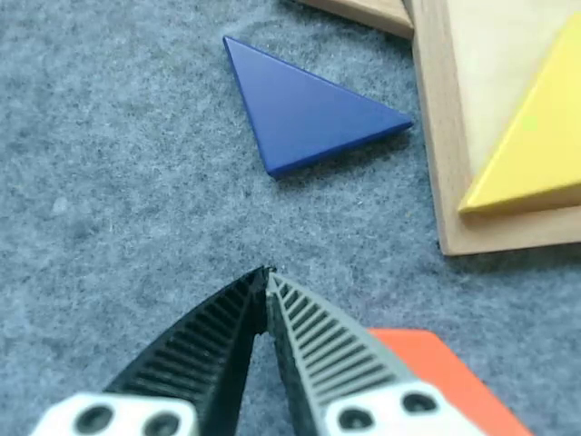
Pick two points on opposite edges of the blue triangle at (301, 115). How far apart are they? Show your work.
Real span ≈ 3.2 cm
Edges: (276, 175), (319, 77)
Apparent span = √((319 - 276)² + (175 - 77)²) = 107 px
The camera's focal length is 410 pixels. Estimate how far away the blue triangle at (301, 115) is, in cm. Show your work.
Distance = focal length × real span / apparent span = 410 × 3.2 / 107 = 12.3 cm
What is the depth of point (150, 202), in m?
0.139
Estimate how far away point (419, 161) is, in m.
0.129
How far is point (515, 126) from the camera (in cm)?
11.6
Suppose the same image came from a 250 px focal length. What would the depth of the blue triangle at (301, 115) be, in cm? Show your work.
Distance = focal length × real span / apparent span = 250 × 3.2 / 107 = 7.5 cm
